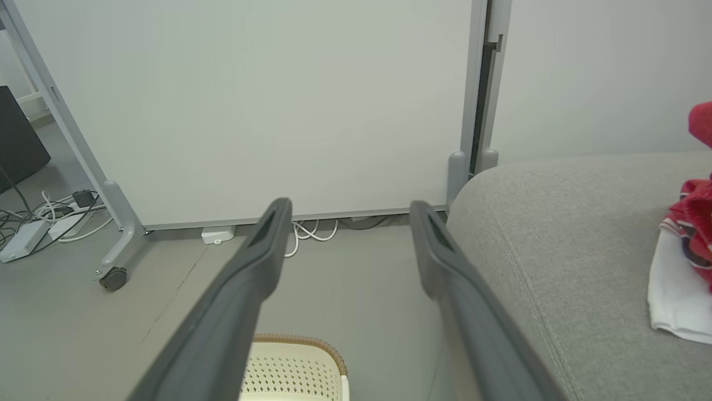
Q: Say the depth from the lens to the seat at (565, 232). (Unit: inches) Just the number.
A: 12.5
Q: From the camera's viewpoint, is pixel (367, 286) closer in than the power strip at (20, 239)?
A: Yes
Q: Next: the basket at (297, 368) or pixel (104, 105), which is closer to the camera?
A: basket at (297, 368)
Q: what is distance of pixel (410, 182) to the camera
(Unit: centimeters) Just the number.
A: 79.9
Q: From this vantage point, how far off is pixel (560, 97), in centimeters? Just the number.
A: 66.0
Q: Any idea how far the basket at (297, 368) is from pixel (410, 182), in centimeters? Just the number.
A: 50.4
